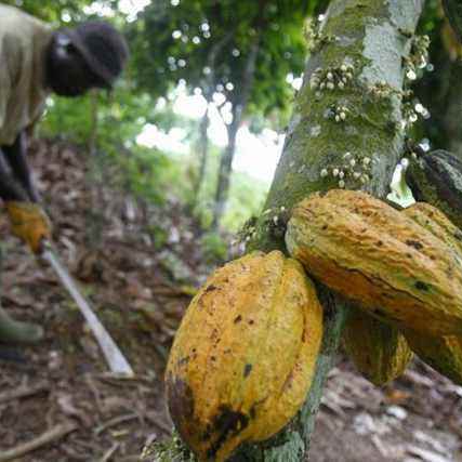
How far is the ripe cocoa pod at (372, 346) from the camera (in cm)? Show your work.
Endpoints: (341, 327), (406, 368)
True span ≈ 10.9 cm
Span in the image = √((406 - 341)² + (368 - 327)²) = 77 px
Focal length ≈ 530 px
Depth = focal length × true span / span in the image = 530 × 10.9 / 77 = 75.0 cm
